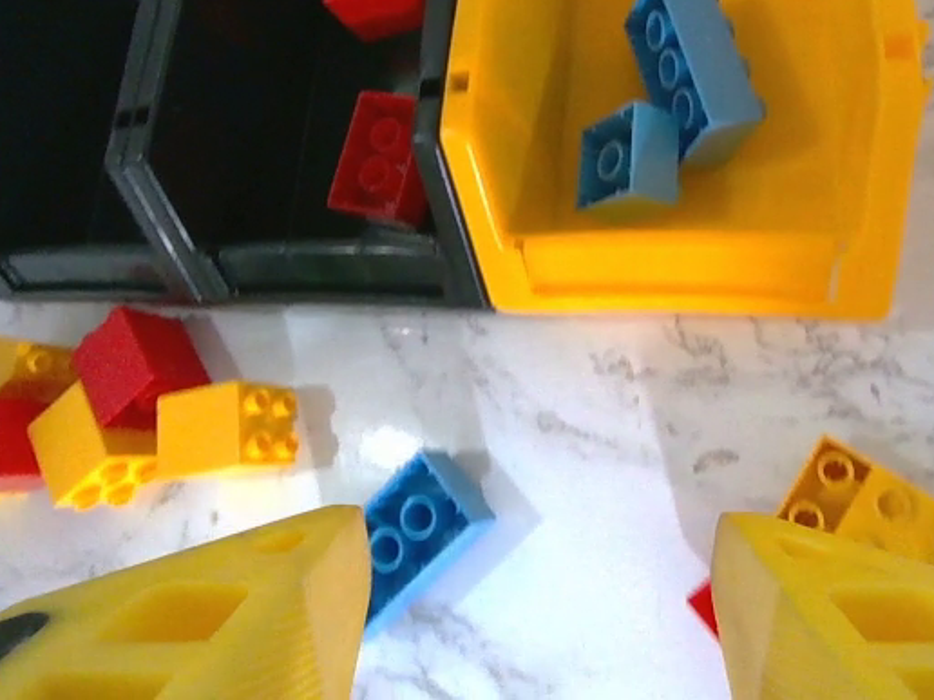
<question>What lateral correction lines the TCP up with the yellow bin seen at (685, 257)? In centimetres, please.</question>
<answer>right 4.1</answer>
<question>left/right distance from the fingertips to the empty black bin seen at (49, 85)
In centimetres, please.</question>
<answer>left 23.2</answer>
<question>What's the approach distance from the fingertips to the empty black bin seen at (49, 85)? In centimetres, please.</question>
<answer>26.5</answer>
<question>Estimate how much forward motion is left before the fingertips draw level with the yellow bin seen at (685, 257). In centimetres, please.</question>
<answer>12.1</answer>
